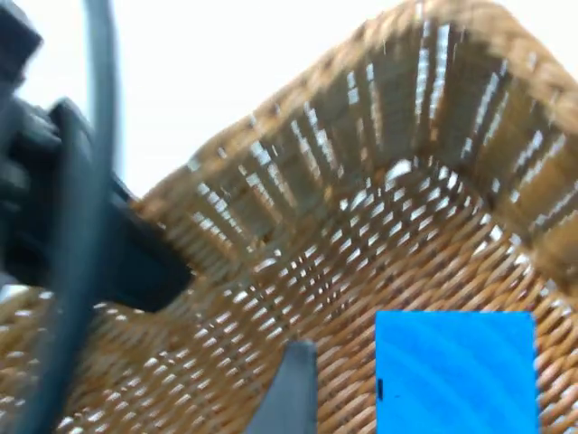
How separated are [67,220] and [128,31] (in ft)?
0.937

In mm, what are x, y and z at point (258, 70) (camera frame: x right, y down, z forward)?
(-20, -111, 378)

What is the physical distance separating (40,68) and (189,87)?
12.2cm

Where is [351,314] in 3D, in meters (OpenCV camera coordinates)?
(0.031, 0.039, 0.265)

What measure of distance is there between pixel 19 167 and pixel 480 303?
0.197 meters

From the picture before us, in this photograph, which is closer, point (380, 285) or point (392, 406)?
point (392, 406)

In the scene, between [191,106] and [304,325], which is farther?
[191,106]

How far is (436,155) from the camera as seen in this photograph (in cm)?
27.1

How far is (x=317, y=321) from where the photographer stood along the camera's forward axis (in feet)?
0.881

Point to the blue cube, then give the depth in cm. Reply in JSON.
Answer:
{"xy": [457, 374], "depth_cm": 14.8}

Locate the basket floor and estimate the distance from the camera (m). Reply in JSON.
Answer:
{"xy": [362, 252], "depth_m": 0.273}

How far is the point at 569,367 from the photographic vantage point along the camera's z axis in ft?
0.753

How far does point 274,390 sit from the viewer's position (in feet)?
0.311

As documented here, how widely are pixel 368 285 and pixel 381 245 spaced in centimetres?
2.1

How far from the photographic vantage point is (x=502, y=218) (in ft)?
0.846

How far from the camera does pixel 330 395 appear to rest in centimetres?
25.6

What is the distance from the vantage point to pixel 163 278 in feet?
0.674

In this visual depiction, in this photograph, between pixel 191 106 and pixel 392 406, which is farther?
pixel 191 106

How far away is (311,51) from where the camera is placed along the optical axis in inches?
14.76
